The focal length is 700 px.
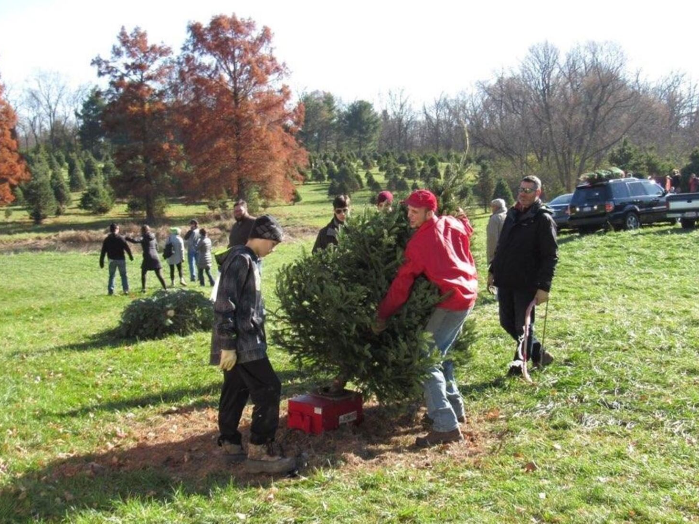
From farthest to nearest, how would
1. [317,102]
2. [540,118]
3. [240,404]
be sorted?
[317,102] > [540,118] > [240,404]

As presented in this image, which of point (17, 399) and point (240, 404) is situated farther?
point (17, 399)

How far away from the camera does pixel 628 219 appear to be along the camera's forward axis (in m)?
21.5

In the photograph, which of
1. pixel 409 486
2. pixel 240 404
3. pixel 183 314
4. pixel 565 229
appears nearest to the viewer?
pixel 409 486

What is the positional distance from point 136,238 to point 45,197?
95.2ft

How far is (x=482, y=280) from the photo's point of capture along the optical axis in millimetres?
15045

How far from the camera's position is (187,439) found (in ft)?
19.9

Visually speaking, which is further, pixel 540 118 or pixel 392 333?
pixel 540 118

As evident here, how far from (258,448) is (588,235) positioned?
17908mm

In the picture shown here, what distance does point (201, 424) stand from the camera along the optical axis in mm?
6513

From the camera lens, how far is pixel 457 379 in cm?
729

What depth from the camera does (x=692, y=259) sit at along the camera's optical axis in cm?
1497

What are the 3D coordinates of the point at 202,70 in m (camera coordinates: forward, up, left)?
(45.31, 12.44, 9.58)

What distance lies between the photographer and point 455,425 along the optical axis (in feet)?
18.0

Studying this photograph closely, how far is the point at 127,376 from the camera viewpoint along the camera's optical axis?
8.70 metres

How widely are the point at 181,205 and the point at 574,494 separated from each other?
53.7m

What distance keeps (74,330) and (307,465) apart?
31.3 ft

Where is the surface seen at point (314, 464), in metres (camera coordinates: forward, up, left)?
(5.19, -1.51, 0.26)

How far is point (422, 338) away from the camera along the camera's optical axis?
531 centimetres

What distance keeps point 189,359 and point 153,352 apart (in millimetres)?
887

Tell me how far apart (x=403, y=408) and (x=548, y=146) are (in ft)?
162

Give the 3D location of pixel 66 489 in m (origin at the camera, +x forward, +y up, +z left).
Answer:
(4.95, -1.61, 2.01)
